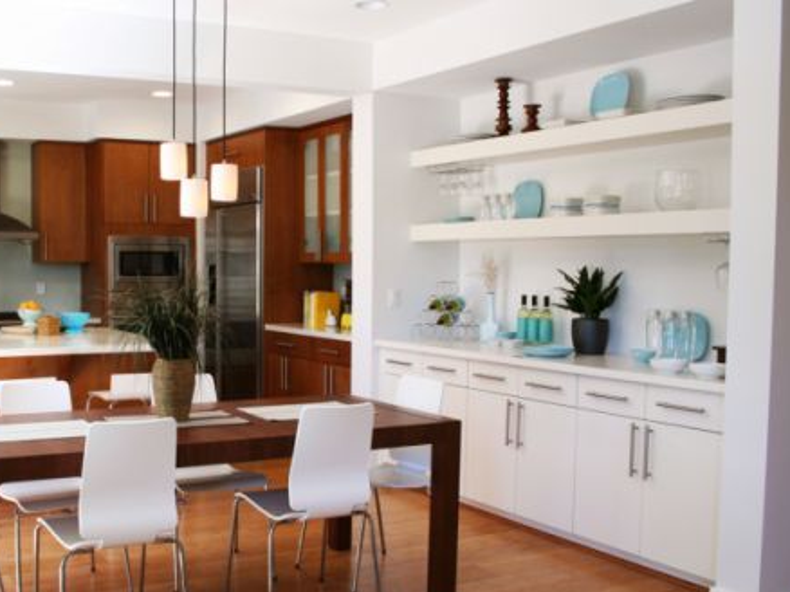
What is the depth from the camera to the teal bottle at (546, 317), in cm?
566.0
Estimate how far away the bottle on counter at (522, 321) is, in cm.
580.1
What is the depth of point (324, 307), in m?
7.250
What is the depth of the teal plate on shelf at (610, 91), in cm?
507.0
